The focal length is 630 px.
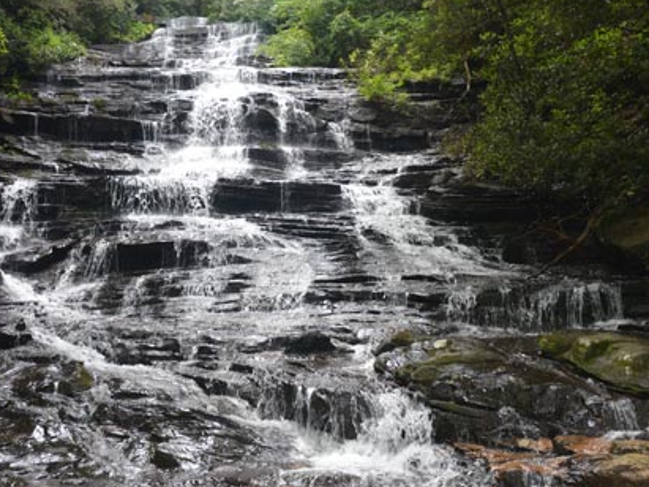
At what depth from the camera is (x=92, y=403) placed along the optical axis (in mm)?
8030

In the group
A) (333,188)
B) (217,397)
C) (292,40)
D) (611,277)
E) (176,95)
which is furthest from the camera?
(292,40)

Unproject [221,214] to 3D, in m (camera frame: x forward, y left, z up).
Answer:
(16.31, 2.69, 0.76)

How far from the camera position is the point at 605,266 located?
43.1 ft

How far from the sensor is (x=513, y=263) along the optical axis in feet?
46.9

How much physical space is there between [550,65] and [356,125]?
8648 mm

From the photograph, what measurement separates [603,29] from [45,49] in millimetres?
18808

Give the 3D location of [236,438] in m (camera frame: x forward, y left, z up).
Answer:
(7.54, 1.09, -2.40)

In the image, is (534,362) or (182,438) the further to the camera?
(534,362)

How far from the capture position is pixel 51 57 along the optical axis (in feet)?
75.7

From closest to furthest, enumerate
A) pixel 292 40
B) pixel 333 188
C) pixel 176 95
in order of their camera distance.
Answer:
pixel 333 188 → pixel 176 95 → pixel 292 40

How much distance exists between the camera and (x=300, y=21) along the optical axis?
2778cm

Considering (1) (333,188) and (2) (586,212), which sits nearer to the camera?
(2) (586,212)

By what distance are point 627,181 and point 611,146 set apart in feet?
2.43

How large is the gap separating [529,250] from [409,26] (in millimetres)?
11941

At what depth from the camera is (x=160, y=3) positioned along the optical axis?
36.8 meters

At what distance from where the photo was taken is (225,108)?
814 inches

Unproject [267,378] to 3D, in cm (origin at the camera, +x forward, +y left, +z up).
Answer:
(883, 81, -193)

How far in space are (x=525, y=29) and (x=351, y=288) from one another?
7.27 m

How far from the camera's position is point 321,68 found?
25.2 m

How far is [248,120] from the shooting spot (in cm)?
2044

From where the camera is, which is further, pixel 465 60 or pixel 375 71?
pixel 375 71

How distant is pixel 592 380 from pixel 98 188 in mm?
12593
